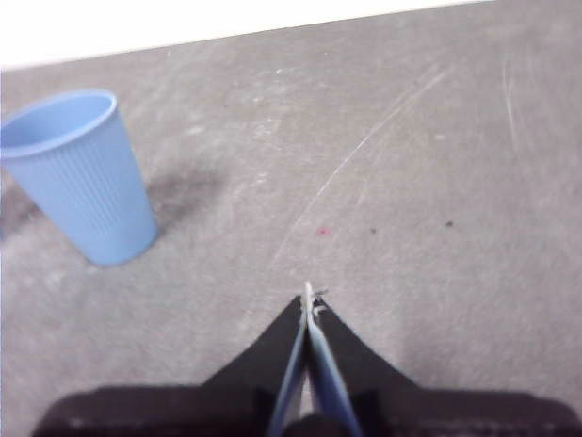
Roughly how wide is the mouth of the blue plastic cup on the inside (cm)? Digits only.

7.7

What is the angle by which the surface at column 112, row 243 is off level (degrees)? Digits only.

88

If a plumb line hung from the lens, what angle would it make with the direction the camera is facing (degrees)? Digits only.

51

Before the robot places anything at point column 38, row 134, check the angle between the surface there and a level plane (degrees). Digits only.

87

